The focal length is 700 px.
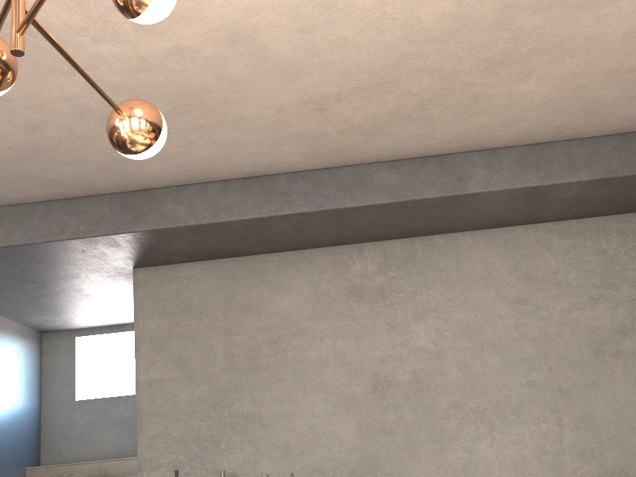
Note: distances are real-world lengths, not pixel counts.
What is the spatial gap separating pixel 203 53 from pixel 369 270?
232 centimetres

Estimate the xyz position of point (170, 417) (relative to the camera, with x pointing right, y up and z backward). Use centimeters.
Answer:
(-107, -130, -500)

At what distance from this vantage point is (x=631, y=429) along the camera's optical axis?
4.71 meters

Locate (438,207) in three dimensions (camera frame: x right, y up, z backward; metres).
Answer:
(0.81, 0.21, -4.77)

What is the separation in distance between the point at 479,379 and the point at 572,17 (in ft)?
8.32

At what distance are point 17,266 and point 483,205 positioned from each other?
337 cm

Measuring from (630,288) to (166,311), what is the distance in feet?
11.2

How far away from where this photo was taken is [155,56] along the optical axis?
3427 mm

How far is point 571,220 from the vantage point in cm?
525

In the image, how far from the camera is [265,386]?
16.5 feet

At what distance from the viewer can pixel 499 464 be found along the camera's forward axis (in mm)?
4706

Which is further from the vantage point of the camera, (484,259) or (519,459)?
(484,259)

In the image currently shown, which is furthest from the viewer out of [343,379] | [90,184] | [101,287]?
[101,287]

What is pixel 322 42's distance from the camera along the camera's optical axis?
11.3ft

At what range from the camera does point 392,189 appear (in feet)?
15.2

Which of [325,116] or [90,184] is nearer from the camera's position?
[325,116]

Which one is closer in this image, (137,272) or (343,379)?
(343,379)

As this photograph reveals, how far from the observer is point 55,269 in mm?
5248

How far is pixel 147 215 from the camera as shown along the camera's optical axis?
4.72m

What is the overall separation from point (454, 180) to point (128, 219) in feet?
7.17

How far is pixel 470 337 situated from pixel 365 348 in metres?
0.77

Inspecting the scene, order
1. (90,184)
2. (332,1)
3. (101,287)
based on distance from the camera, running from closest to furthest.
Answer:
(332,1)
(90,184)
(101,287)

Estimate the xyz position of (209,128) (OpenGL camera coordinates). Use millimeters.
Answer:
(-625, 629, -4113)
